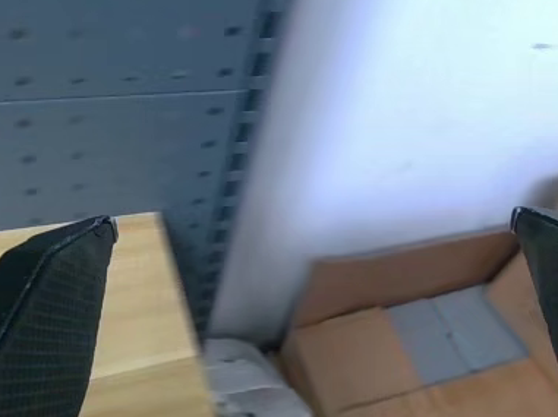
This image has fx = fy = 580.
est. distance the cardboard box near (448,389) to the point at (403,395)	7 cm
est. distance the point at (492,370) to the point at (201,24)	73 cm
est. distance the point at (489,367) to the point at (65,211)	69 cm
est. distance the point at (81,309) to the point at (135,51)	24 cm
the point at (403,395) z distance from camera	81 cm
